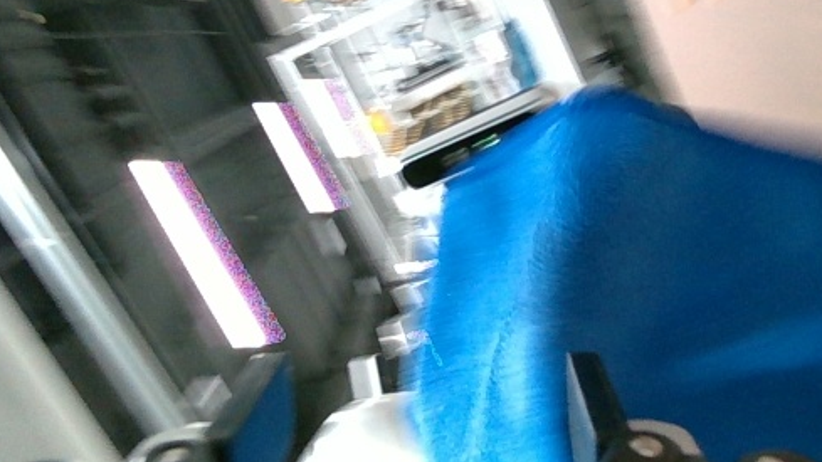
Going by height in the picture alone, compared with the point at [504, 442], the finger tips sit higher.
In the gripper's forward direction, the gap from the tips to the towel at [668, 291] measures 3.6 centimeters.
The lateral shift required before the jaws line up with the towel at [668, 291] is 7.2 centimeters to the right.
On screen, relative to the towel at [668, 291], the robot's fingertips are lower.
